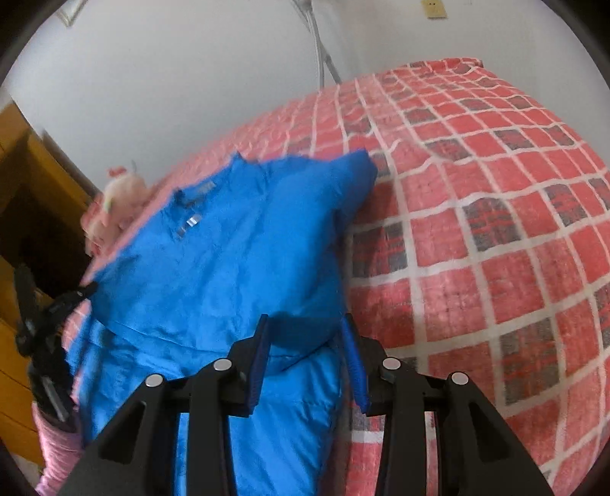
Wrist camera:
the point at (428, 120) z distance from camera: 9.0 inches
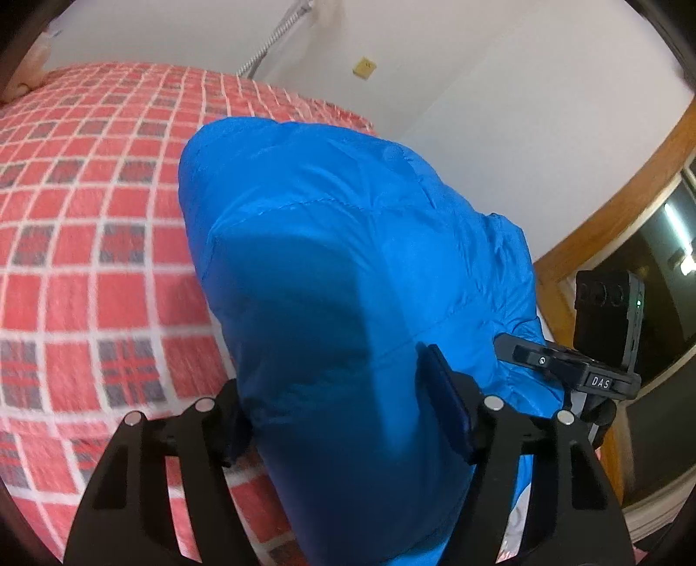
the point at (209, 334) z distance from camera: 6.4 inches
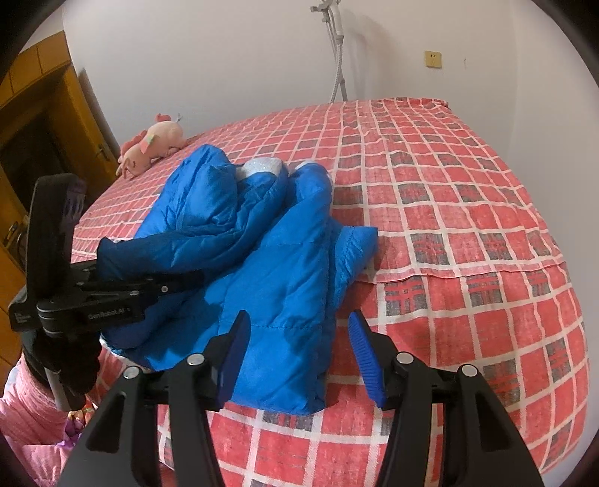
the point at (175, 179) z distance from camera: 9.8 inches
